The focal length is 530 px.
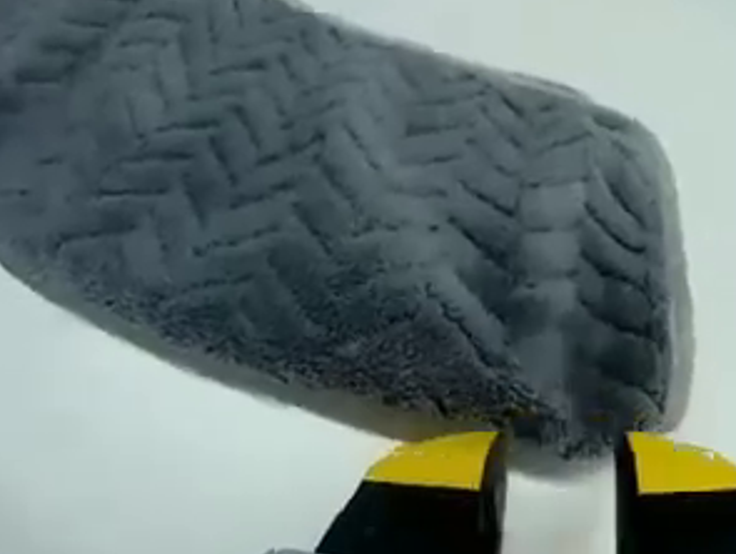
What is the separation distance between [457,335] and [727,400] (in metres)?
0.09

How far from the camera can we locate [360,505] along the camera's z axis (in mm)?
87

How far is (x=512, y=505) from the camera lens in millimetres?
124

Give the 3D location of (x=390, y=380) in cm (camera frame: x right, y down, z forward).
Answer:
(0.5, 2.5, 12.7)

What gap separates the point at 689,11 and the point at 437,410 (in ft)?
1.28

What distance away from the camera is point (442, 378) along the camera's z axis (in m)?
0.12

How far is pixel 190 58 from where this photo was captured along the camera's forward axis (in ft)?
0.64

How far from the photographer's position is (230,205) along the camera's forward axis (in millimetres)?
162

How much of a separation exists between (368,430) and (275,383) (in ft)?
0.09

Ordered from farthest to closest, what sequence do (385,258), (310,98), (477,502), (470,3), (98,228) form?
(470,3)
(310,98)
(98,228)
(385,258)
(477,502)

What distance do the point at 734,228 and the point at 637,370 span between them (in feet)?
0.37

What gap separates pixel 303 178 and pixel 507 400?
92mm

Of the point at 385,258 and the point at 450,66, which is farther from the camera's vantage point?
the point at 450,66

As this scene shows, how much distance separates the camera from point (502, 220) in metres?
0.16

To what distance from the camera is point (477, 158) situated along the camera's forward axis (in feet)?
0.57

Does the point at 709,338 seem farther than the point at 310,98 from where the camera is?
No

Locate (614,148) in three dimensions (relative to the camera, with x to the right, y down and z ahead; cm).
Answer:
(9.0, -4.7, 17.5)

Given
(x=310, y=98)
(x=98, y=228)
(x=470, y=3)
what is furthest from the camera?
(x=470, y=3)

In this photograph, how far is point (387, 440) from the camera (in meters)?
0.14

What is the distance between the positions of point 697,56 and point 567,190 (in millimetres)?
216

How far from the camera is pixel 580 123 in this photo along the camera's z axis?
183 millimetres

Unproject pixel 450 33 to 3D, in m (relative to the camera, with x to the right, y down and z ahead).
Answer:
(0.040, -0.131, 0.263)

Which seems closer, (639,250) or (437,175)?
(639,250)
